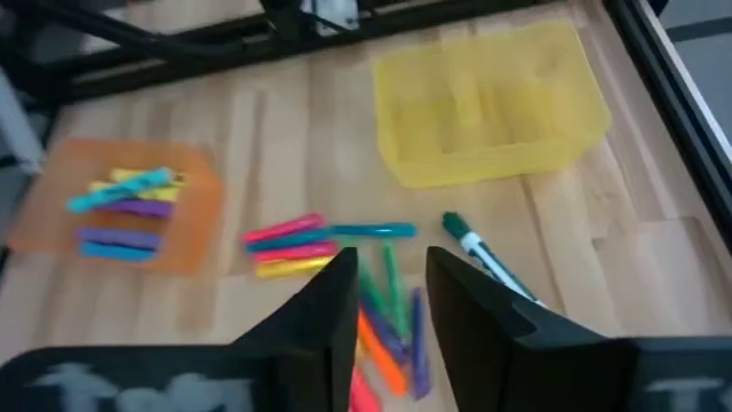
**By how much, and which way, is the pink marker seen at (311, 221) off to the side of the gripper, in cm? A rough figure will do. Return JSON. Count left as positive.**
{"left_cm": 6}

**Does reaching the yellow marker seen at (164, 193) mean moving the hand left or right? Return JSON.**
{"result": "left"}

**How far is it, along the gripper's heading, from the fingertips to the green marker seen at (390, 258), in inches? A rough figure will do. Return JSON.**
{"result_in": 8}

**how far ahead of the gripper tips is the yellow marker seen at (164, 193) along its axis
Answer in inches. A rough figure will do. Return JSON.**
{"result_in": 11}

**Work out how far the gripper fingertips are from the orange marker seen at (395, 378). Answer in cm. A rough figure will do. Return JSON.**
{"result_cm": 23}

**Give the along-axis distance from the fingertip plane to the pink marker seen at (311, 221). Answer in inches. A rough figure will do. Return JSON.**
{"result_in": 10}

